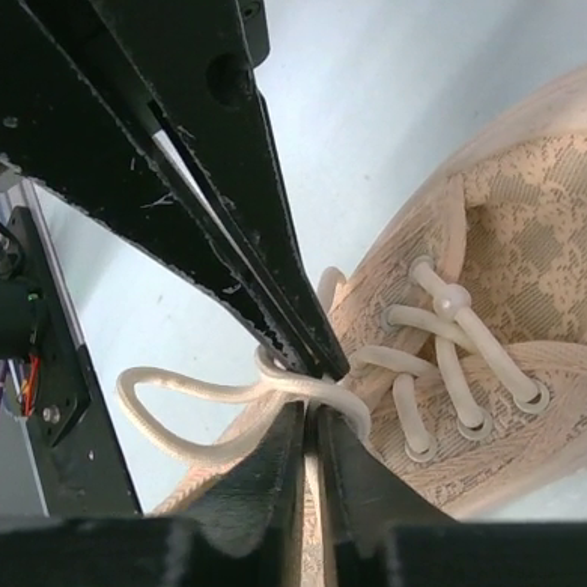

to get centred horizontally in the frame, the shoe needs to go left.
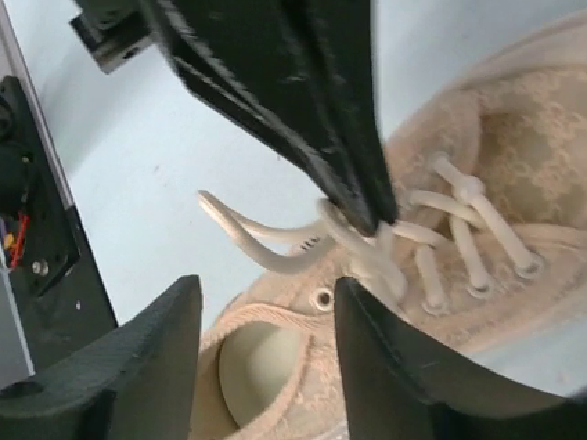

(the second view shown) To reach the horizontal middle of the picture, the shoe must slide left.
